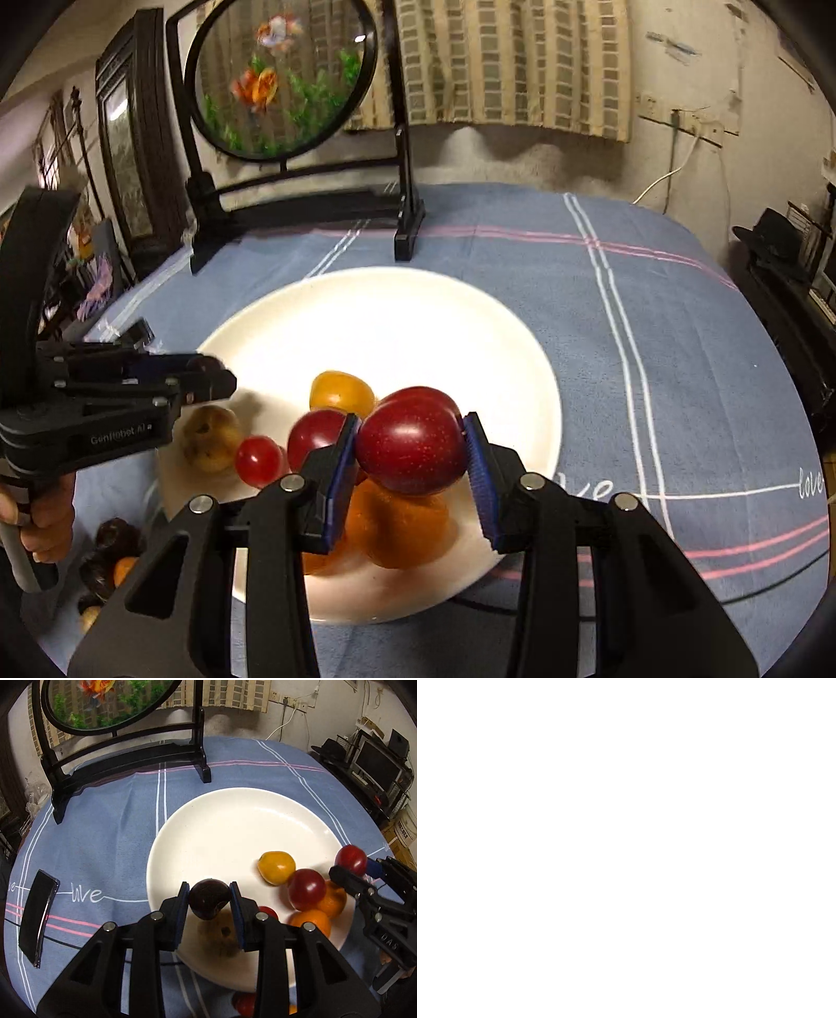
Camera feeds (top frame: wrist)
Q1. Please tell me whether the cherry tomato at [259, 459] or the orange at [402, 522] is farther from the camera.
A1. the cherry tomato

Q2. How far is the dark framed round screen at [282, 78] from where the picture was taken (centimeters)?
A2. 27.7 centimeters

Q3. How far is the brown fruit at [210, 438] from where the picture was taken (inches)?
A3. 6.0 inches

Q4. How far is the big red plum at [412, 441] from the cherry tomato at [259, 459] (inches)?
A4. 4.2 inches

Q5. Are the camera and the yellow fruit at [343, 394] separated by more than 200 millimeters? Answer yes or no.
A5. no

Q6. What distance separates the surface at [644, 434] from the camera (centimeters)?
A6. 15.5 centimeters

